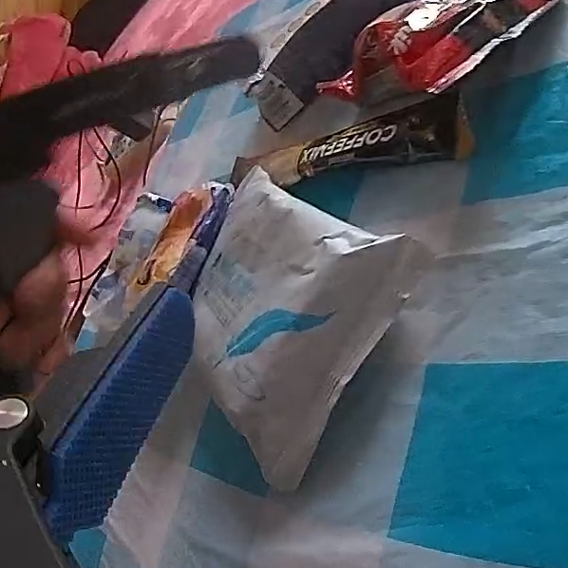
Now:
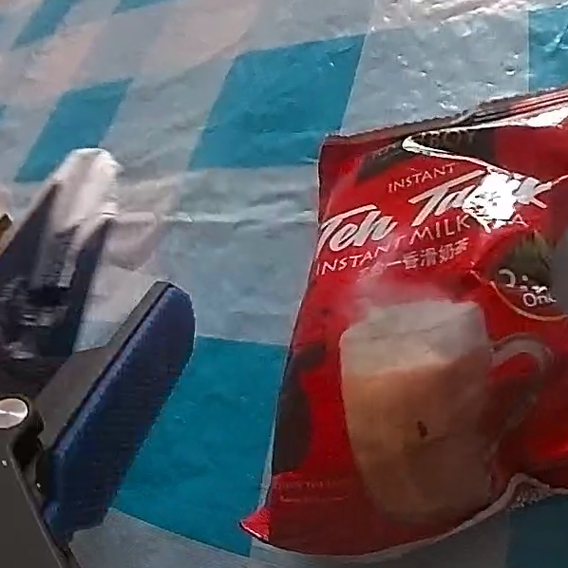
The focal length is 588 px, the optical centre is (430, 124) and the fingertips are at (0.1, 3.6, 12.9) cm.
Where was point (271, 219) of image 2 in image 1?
[563, 239]
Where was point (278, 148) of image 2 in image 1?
[557, 169]
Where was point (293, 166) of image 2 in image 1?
out of view
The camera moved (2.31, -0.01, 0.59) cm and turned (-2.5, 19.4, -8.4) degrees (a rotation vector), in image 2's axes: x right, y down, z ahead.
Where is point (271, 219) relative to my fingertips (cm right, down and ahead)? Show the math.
Match in image 1: (563, 239)
Lens distortion: too large to triangulate
Depth by eye ~ 16.5 cm
Right of the camera ~ -4.6 cm
Down from the camera ~ 2.8 cm
From the fingertips = (right, down, depth) - fingertips = (-4.6, 2.8, 16.5) - (0.1, 3.6, 12.9) = (-4.7, -0.8, 3.6) cm
If I closed now, would that point be between the fingertips? no
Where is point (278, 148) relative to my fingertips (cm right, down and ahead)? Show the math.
Match in image 1: (557, 169)
Lens distortion: too large to triangulate
Depth by eye ~ 18.2 cm
Right of the camera = (x - centre x) * depth / focal length = (278 - 430) * 18.2 / 588 = -4.7 cm
Down from the camera = (y - centre y) * depth / focal length = (148 - 124) * 18.2 / 588 = 0.7 cm
From the fingertips = (right, down, depth) - fingertips = (-4.7, 0.7, 18.2) - (0.1, 3.6, 12.9) = (-4.8, -2.9, 5.3) cm
If I closed now, would that point be between the fingertips? no
